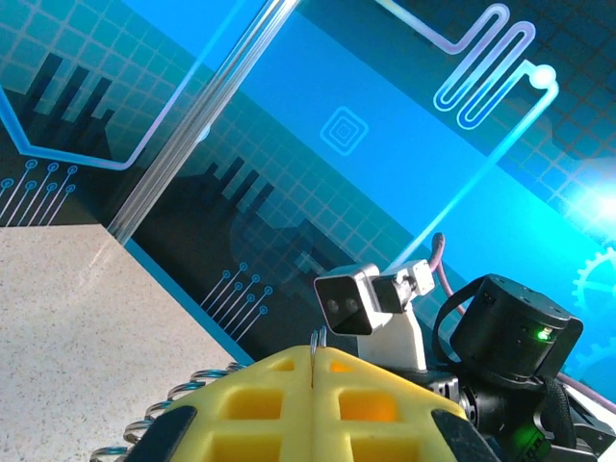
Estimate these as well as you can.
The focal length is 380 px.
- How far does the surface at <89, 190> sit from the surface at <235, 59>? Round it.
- Somewhere around 15 inches.
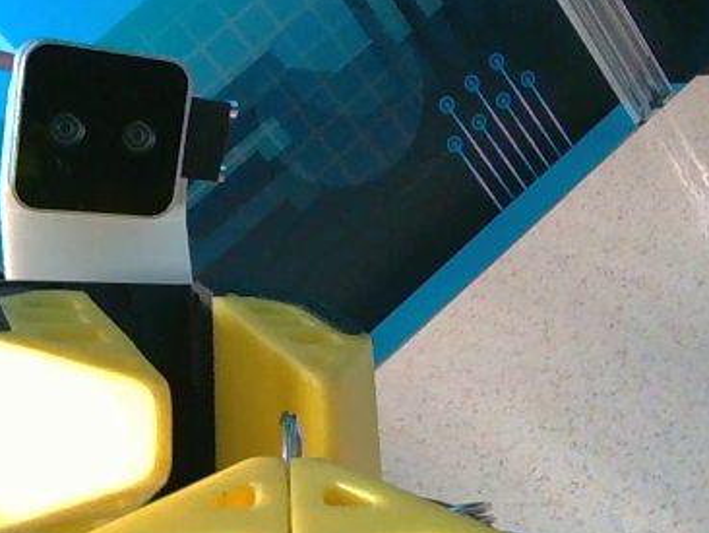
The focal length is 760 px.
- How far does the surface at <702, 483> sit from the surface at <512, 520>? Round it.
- Somewhere around 5 inches.
